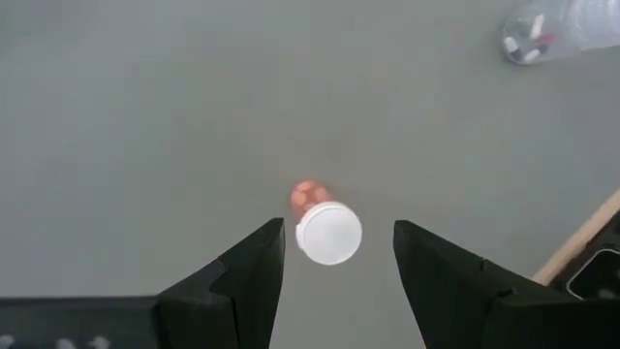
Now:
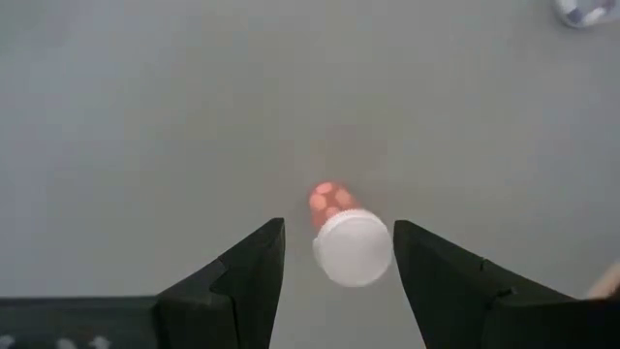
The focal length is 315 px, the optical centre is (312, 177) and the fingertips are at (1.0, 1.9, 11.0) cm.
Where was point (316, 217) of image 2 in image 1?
[296, 211]
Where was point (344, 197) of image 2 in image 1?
[321, 192]
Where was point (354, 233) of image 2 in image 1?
[329, 220]
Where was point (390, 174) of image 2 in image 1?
[362, 177]
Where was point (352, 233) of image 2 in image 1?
[327, 220]
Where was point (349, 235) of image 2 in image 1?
[325, 222]
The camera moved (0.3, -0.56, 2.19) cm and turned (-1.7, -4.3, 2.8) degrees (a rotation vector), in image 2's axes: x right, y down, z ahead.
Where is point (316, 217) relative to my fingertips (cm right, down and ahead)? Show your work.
Match in image 1: (296, 211)
Lens distortion: small
With the camera's turn undone = (296, 211) rotated by (1.7, 4.3, -2.8) degrees = (321, 202)
Parallax in y = 202 − 217 = -15 px
Pixels from centre = 202 − 177 = 25 px
Depth = (focal length × move down − pixels from centre × move ahead) ÷ parallax = (315 × (-0.56) − 25 × 2.19) ÷ (-15) = (-176.4 − 54.75) ÷ (-15) = -231.15 ÷ (-15) = 15.4 cm
Right of the camera = (x − centre x) × depth ÷ focal length = (316 − 312) × 15.4 ÷ 315 = 0.2 cm
Down from the camera = (y − centre y) × depth ÷ focal length = (217 − 177) × 15.4 ÷ 315 = 2.0 cm
Offset = (right, down, depth) − fingertips = (0.2, 2.0, 15.4) − (1.0, 1.9, 11.0) = (-0.8, 0.1, 4.4) cm
Between the fingers? no
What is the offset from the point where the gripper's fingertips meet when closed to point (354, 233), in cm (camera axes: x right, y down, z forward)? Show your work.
Match in image 1: (329, 220)
Lens distortion: small
With the camera's turn undone = (329, 220) rotated by (1.7, 4.3, -2.8) degrees = (355, 209)
Parallax in y = 209 − 233 = -24 px
Pixels from centre = 209 − 177 = 32 px
Depth = (focal length × move down − pixels from centre × move ahead) ÷ parallax = (315 × (-0.56) − 32 × 2.19) ÷ (-24) = (-176.4 − 70.08) ÷ (-24) = -246.48 ÷ (-24) = 10.3 cm
Right of the camera = (x − centre x) × depth ÷ focal length = (354 − 312) × 10.3 ÷ 315 = 1.4 cm
Down from the camera = (y − centre y) × depth ÷ focal length = (233 − 177) × 10.3 ÷ 315 = 1.8 cm
Offset = (right, down, depth) − fingertips = (1.4, 1.8, 10.3) − (1.0, 1.9, 11.0) = (0.4, -0.1, -0.7) cm
Between the fingers? yes
